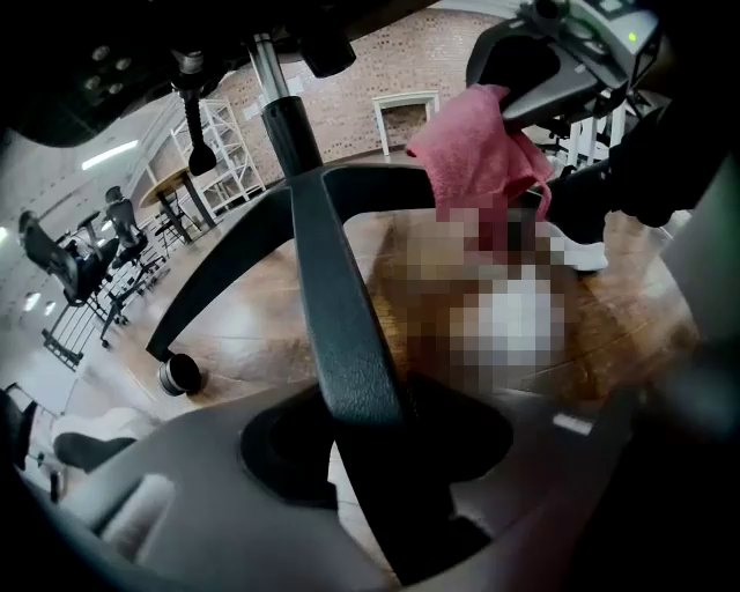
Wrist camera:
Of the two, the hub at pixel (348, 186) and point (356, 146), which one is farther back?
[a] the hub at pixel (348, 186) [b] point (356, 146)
b
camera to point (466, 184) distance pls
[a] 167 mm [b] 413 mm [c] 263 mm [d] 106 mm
d
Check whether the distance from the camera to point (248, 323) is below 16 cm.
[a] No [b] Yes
a
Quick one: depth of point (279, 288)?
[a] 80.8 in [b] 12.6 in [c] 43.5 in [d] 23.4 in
b
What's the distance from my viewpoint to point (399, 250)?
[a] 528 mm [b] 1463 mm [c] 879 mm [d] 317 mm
d
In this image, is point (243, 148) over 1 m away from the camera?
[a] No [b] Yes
b
